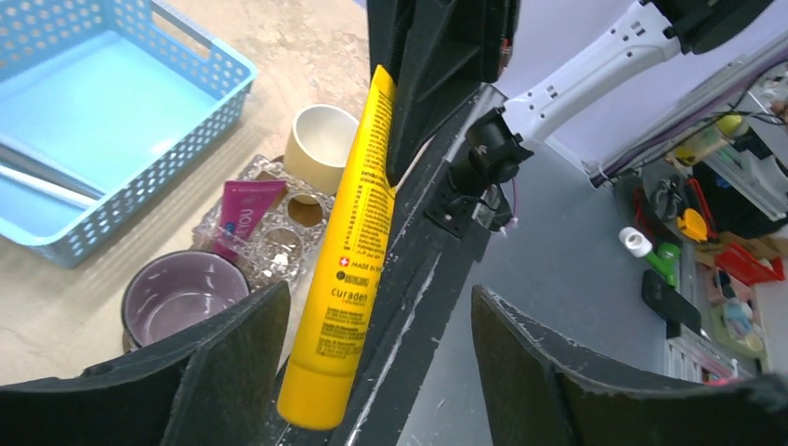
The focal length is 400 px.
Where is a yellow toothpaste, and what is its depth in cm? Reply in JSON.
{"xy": [358, 251], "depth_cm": 16.1}
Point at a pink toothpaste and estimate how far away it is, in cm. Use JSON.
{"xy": [243, 209], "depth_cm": 32.4}
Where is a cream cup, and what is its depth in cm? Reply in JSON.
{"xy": [321, 143], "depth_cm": 43.5}
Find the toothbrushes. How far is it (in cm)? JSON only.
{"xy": [37, 172], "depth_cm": 39.1}
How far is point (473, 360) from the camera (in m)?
0.514
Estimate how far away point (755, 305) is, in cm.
234.6
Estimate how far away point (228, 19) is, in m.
0.604
